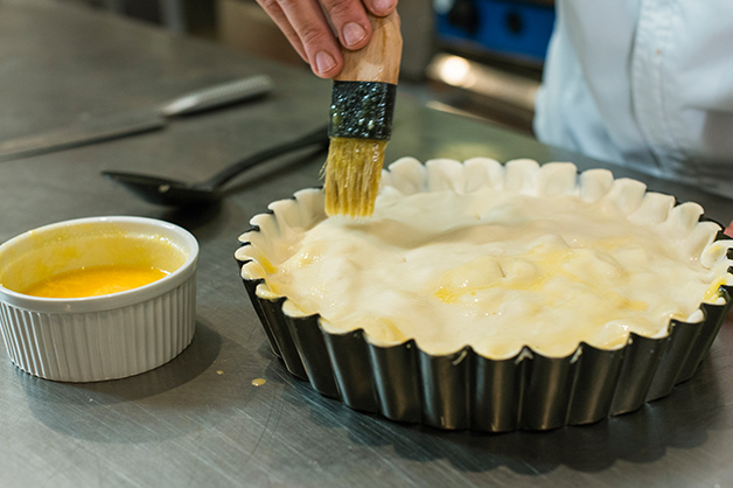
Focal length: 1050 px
[request] Would the brush bristles seen at [353, 175] be farther from the viewpoint than the knife handle seen at [218, 96]? Return a boolean.
[reply] false
[request] Estimate the real-world distance between the pastry brush seen at [363, 119] and the black serving spoon seen at [211, 185]. Measure in metres.
[reply] 0.191 m
[request] From the viewpoint of this shot, is the black serving spoon seen at [211, 185] under 1 m away? Return a boolean.
[reply] true
[request] Between the spoon handle seen at [267, 155] and pixel [570, 89], what's the distance in metres?
[reply] 0.243 m
[request] the depth at pixel [54, 143] in metres?
[reply] 0.776 m
[request] Estimate the real-world distance between the brush bristles seen at [353, 175] and the knife handle seen at [218, 96]. Measure in metres.
[reply] 0.364 m
[request] When you look at this picture and think about how far things are from the camera, which would you say is nearer, the spoon handle seen at [267, 155] or the pastry brush seen at [363, 119]?
[reply] the pastry brush
